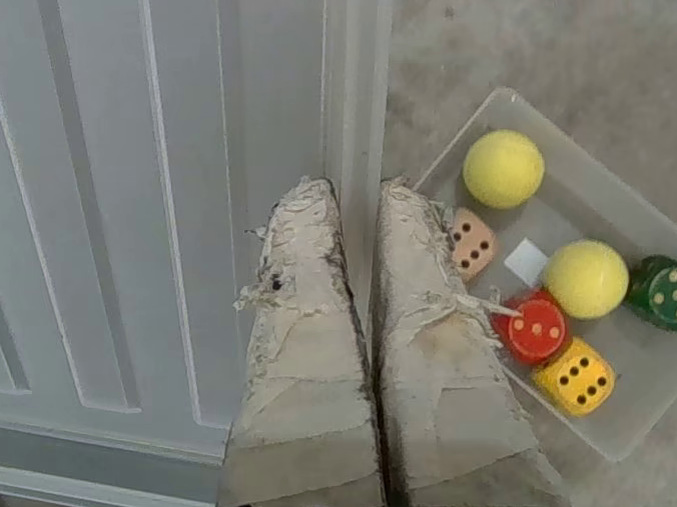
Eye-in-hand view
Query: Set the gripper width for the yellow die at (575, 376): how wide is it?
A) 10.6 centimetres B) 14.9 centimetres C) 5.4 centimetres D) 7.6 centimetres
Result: C
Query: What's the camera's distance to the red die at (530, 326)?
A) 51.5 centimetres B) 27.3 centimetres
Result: A
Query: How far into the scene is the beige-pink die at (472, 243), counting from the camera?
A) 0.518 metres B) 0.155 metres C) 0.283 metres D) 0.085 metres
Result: A
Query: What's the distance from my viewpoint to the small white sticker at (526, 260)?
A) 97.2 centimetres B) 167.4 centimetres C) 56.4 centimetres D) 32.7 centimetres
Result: C
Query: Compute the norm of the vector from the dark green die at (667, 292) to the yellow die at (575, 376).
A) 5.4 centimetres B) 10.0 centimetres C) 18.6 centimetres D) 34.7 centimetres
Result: B
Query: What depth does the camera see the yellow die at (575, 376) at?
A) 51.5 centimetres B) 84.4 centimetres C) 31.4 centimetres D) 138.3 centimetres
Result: A
